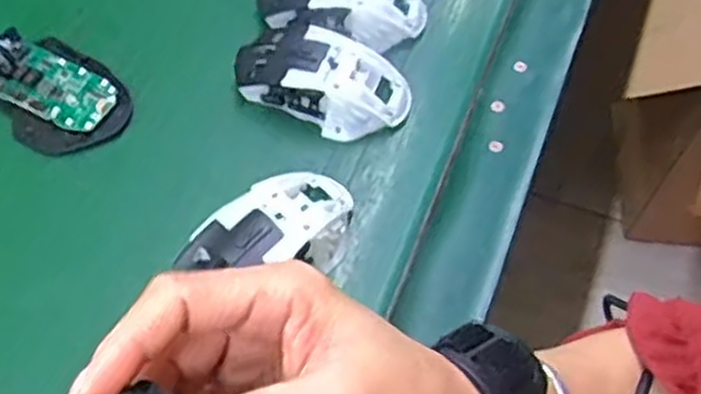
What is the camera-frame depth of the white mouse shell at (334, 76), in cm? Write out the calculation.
Edges: (245, 44), (404, 121)
Physical size parallel to the image plane ≈ 11.6 cm
Size in the image = √((404 − 245)² + (121 − 44)²) = 177 px
Focal length ≈ 810 px
Depth = focal length × physical size / size in the image = 810 × 11.6 / 177 = 53.1 cm
